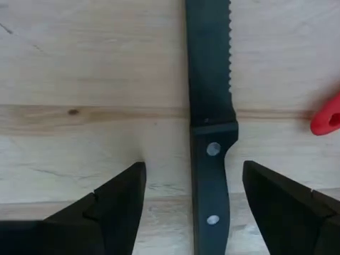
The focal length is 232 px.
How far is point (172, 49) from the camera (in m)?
0.08
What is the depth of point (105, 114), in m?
0.09
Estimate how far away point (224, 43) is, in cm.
8.2
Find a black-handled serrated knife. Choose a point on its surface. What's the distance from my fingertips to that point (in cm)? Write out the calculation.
Where the fingertips would meet: at (191, 169), depth ≈ 11.0 cm
Black-handled serrated knife: at (209, 141), depth ≈ 9.3 cm
Forward = object depth - fingertip depth = 9.3 - 11.0 = -1.7 cm
Right of the fingertips ≈ 0.6 cm
Down from the fingertips ≈ -1.4 cm
Total distance = √(forward² + right² + down²) = √((-1.7)² + 0.6² + (-1.4)²) = 2.3 cm
